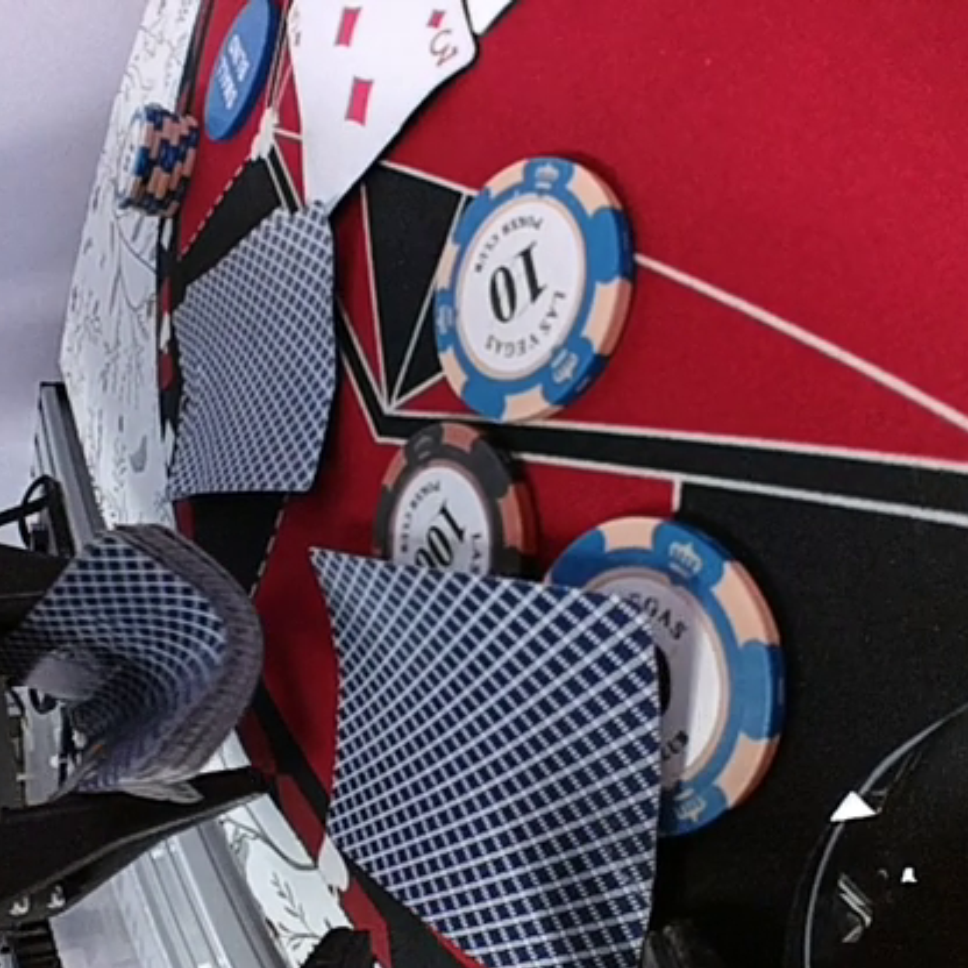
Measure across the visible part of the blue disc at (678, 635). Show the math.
Real span ~ 3.6 cm
Endpoints: (627, 519), (749, 796)
Apparent span = sqrt((749 - 627)**2 + (796 - 519)**2) = 303 px
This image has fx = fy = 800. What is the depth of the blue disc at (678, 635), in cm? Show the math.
Depth = focal length * real span / apparent span = 800 * 3.6 / 303 = 9.5 cm
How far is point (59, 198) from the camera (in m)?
0.45
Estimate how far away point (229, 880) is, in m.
0.23
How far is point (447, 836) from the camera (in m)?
0.12
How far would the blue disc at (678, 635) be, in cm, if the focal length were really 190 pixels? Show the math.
Depth = focal length * real span / apparent span = 190 * 3.6 / 303 = 2.3 cm
